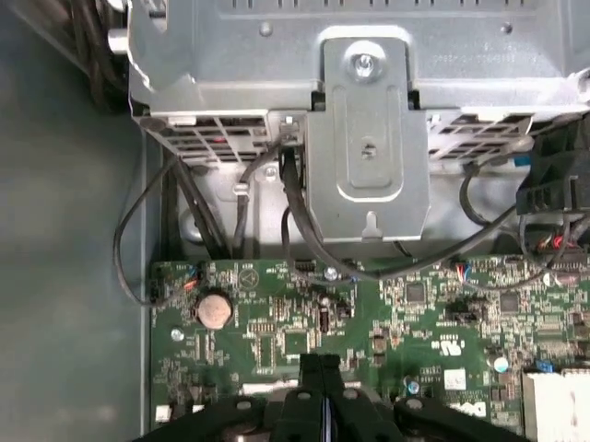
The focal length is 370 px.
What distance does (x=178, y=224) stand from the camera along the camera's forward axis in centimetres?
24.2

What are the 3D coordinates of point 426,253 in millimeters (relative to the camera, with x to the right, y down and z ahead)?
(87, 19, 239)

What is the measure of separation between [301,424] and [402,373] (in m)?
0.15

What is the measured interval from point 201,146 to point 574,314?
0.24 metres

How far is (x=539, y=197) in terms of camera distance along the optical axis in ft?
0.56

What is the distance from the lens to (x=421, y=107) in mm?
150

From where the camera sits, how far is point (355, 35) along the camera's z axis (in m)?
0.15

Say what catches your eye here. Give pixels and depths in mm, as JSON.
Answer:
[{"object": "green board", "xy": [268, 343], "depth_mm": 222}]

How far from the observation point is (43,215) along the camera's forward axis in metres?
0.13

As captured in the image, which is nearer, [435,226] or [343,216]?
[343,216]

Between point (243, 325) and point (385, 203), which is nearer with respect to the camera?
point (385, 203)

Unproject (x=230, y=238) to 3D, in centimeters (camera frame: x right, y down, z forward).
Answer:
(-4.1, 0.9, 24.2)

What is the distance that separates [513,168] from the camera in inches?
9.63

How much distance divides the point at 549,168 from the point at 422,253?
0.09 m

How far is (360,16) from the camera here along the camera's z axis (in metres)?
0.15

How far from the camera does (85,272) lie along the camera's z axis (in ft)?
0.52

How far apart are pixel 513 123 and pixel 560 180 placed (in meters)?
0.03

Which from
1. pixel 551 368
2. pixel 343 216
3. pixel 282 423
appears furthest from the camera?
pixel 551 368
